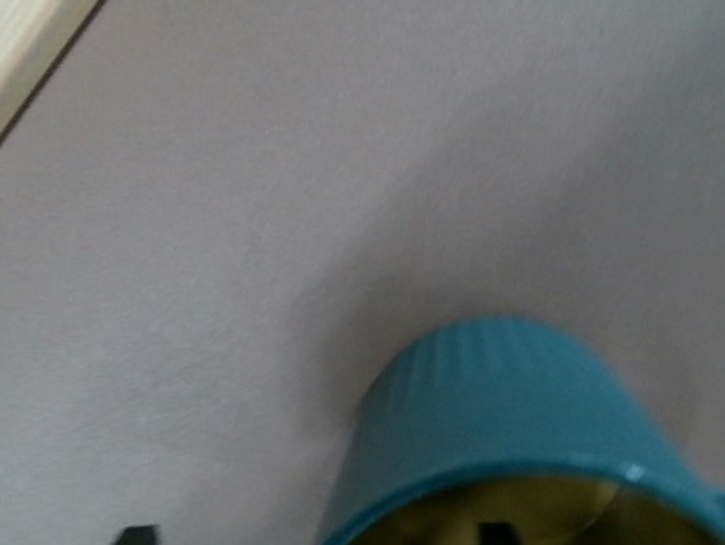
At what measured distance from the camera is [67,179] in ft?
0.642

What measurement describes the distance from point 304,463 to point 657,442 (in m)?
0.100

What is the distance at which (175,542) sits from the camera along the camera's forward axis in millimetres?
211

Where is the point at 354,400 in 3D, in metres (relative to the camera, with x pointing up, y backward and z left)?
(-0.035, -0.195, 0.002)

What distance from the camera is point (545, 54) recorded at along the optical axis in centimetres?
17.6

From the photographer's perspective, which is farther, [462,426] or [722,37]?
[722,37]

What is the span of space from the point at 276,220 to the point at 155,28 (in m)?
0.058

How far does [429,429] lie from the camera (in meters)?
0.124

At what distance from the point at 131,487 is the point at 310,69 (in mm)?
131

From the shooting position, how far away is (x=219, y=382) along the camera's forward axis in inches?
7.90

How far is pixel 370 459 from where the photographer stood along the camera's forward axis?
13.0cm

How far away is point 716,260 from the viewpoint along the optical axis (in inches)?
7.01

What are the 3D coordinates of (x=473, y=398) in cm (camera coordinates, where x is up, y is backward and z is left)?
(-2.3, -13.2, -2.1)

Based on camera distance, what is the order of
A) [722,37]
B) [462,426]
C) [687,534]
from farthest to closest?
[722,37] → [687,534] → [462,426]

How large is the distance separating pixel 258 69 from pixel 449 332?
8.3 centimetres

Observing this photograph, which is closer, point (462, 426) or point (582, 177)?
point (462, 426)

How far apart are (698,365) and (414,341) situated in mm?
73

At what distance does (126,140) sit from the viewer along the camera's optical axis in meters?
0.192

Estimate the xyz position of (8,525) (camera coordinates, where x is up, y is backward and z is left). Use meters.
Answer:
(-0.079, -0.219, 0.110)

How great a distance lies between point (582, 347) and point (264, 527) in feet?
0.345

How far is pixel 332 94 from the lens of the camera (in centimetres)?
18.3

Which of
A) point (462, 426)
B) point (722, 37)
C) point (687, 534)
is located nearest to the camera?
point (462, 426)

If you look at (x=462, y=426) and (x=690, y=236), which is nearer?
(x=462, y=426)
